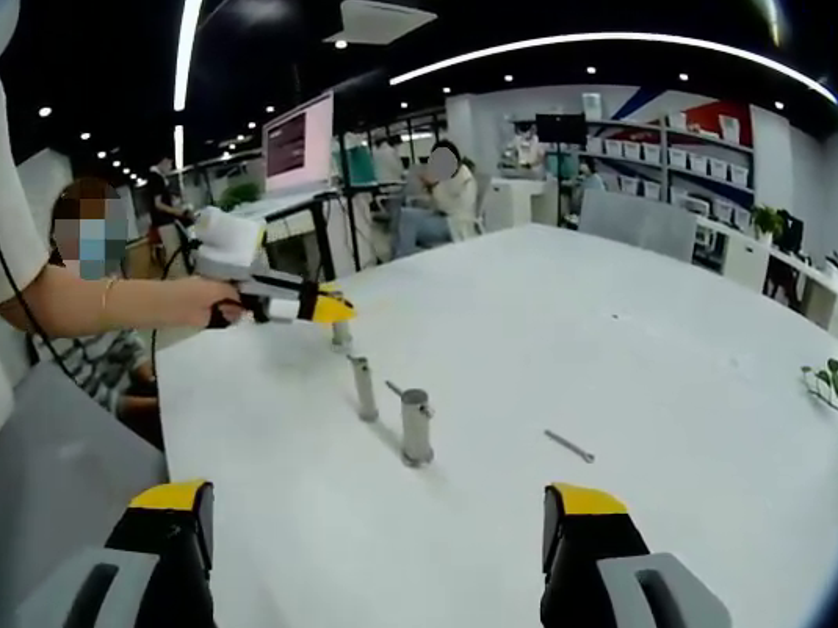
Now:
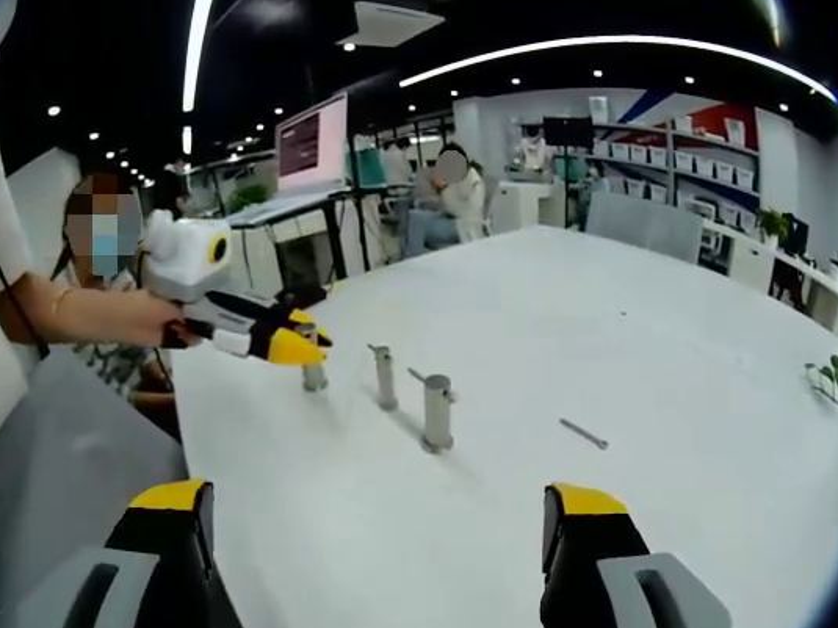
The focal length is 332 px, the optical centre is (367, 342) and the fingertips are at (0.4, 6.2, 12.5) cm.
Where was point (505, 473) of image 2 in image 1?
[488, 487]
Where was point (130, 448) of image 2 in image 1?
[115, 458]
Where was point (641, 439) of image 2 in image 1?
[630, 449]
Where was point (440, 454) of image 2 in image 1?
[421, 468]
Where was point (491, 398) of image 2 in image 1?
[474, 408]
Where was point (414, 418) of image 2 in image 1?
[393, 432]
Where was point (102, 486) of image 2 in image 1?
[90, 494]
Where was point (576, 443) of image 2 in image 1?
[562, 456]
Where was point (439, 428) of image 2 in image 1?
[418, 442]
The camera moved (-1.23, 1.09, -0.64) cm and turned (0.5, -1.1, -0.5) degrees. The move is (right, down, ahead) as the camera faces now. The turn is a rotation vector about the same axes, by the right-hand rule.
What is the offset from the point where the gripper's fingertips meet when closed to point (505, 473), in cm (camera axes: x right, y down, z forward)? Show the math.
Match in image 1: (488, 487)
Lens distortion: large, but it mostly cancels out here
With the camera's turn undone = (488, 487) rotated by (-0.5, 1.1, 0.5) degrees = (494, 493)
Parallax in y = 493 - 473 = 20 px
Pixels from centre = 493 - 342 = 151 px
Depth = (focal length × move down - pixels from centre × move ahead) / parallax = (332 × 1.09 - 151 × (-0.64)) / 20 = (361.88 - (-96.64)) / 20 = 458.52 / 20 = 22.9 cm
Right of the camera ≈ 10.8 cm
Down from the camera ≈ 10.2 cm
From the fingertips = (right, down, depth) - fingertips = (10.8, 10.2, 22.9) - (0.4, 6.2, 12.5) = (10.4, 4.0, 10.4) cm
Between the fingers? no
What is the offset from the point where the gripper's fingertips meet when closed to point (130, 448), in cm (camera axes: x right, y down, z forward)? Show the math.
Match in image 1: (115, 458)
Lens distortion: too large to triangulate
Depth by eye ≈ 23.1 cm
Right of the camera ≈ -21.3 cm
Down from the camera ≈ 9.5 cm
From the fingertips = (right, down, depth) - fingertips = (-21.3, 9.5, 23.1) - (0.4, 6.2, 12.5) = (-21.7, 3.3, 10.6) cm
Between the fingers? no
